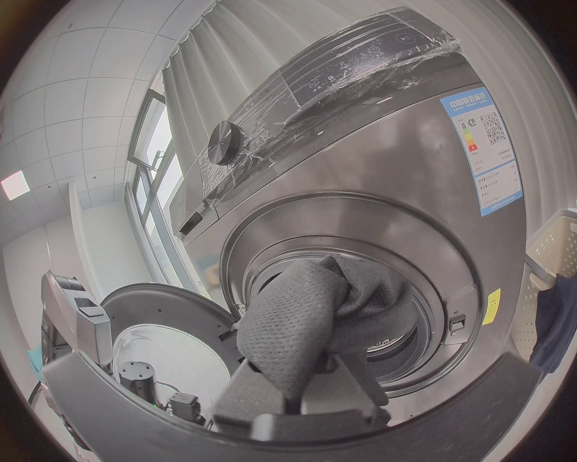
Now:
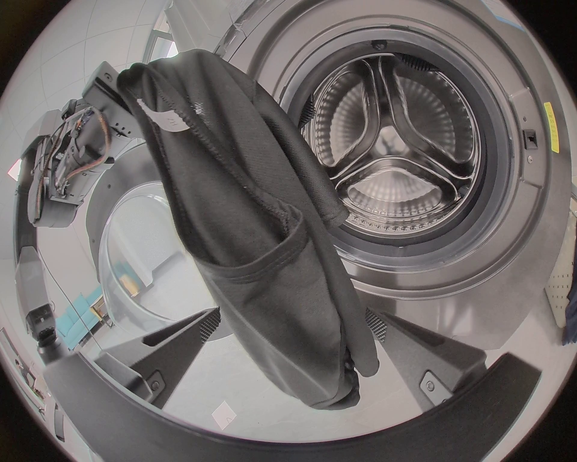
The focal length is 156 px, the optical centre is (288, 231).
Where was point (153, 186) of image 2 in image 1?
[154, 328]
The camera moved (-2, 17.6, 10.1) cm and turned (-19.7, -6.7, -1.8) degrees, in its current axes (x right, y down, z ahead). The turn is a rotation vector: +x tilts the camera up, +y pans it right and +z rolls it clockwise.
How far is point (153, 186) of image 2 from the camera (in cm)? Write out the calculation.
In image 1: (154, 328)
Lens distortion: too large to triangulate
Estimated depth ≈ 20.9 cm
